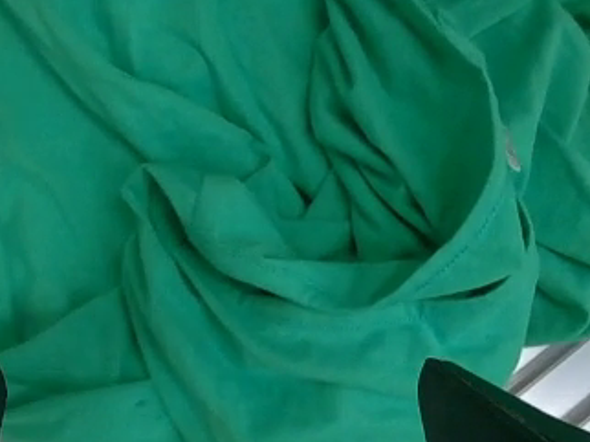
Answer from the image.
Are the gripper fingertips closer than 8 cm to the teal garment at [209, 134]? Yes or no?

No.

